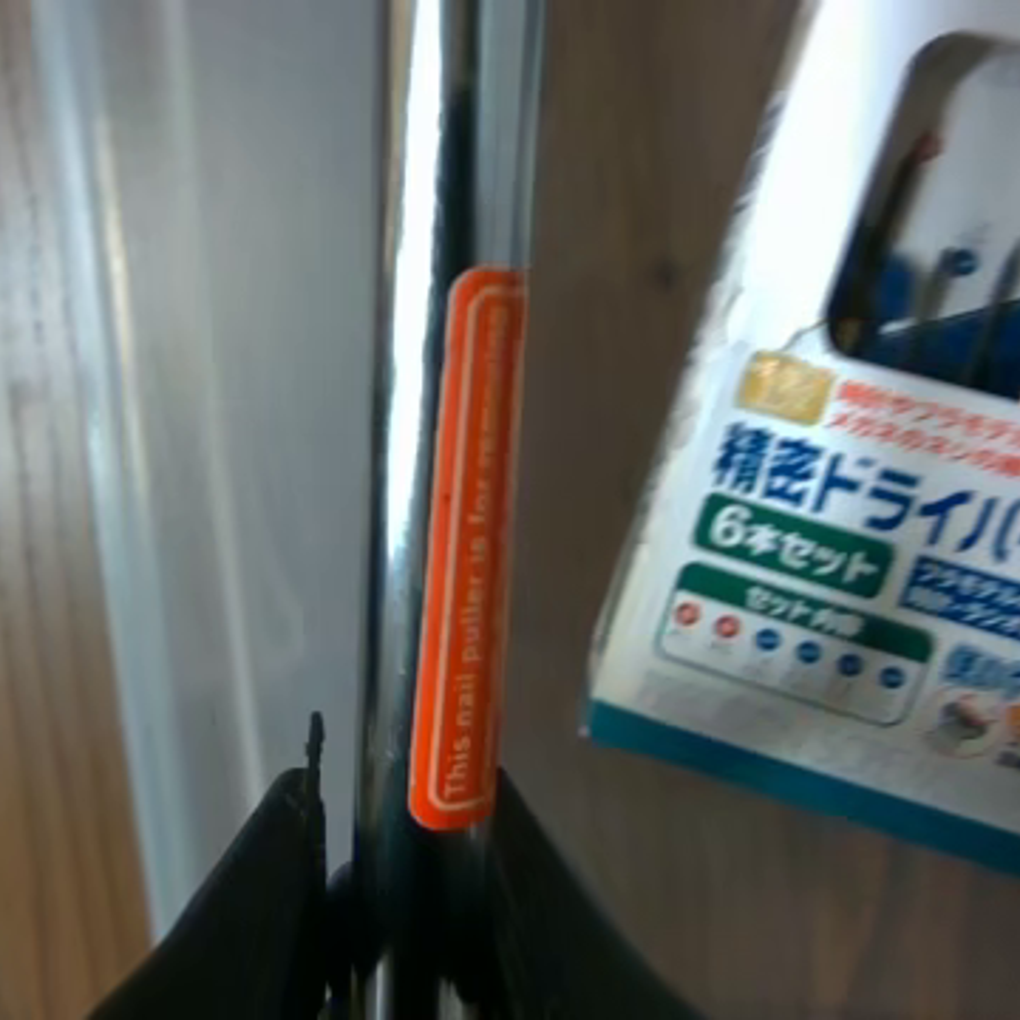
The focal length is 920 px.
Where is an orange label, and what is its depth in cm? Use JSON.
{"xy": [480, 395], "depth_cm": 6.9}
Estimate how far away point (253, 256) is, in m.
0.179
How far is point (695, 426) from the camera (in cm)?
14.0
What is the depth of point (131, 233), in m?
0.184
